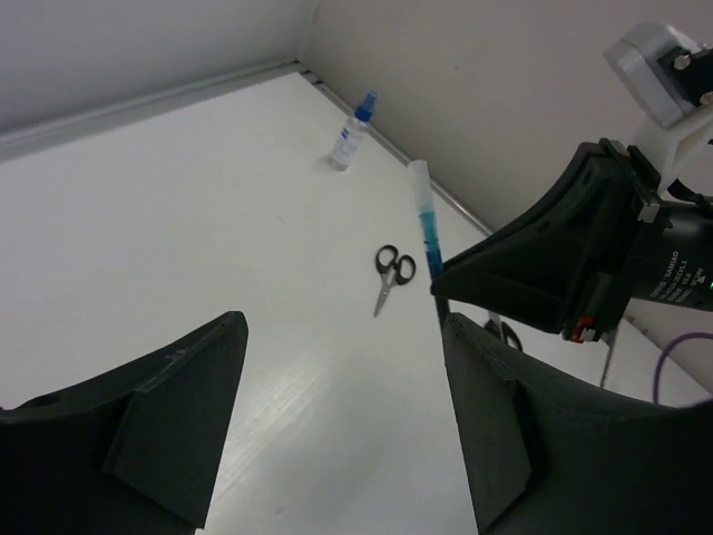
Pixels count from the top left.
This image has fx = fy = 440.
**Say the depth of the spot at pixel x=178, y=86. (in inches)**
24.9

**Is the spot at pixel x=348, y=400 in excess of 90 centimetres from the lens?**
no

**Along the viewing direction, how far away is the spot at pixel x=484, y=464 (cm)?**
10.2

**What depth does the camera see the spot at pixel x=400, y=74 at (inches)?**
29.5

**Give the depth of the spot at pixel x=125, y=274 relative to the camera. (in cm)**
42.4

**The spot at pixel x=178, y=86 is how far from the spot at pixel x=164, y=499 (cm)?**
67.0

